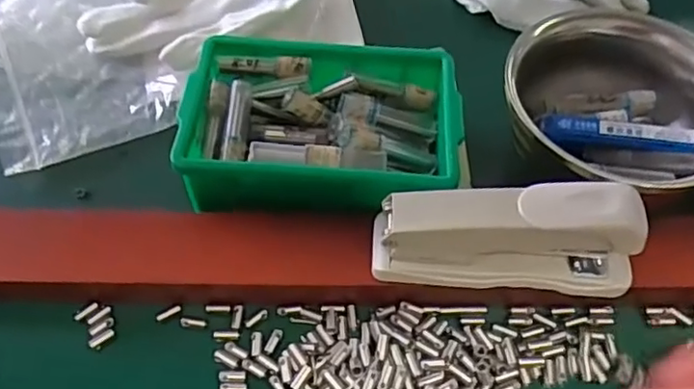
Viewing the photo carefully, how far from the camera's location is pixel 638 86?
1.194 feet

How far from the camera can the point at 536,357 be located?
1.005 feet

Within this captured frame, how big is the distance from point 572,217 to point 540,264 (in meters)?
0.04

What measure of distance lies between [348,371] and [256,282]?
0.07 meters

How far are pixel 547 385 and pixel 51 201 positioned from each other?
28.5 cm

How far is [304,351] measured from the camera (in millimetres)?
301

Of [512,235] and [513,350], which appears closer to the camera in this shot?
[512,235]

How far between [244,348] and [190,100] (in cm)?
13.1

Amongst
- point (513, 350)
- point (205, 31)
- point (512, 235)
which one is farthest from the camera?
point (205, 31)

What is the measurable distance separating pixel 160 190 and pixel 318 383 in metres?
0.15

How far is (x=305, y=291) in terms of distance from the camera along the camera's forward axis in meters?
0.33

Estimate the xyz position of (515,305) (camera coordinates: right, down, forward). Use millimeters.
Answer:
(88, 58, 326)

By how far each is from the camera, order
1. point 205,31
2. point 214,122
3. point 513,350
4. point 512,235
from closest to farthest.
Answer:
point 512,235, point 513,350, point 214,122, point 205,31

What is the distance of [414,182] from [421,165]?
0.04 metres

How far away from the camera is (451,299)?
323 millimetres

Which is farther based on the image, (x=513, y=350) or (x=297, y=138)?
(x=297, y=138)

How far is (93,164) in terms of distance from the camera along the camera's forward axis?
1.208 feet

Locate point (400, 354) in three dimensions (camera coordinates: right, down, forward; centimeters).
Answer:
(2.6, 7.7, 30.1)

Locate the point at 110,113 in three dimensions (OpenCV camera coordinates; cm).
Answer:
(-14.6, -5.0, 38.4)

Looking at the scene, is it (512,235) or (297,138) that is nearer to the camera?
(512,235)

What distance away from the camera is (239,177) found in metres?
0.32

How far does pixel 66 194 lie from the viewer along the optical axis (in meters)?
0.36

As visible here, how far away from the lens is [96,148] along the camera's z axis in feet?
1.21
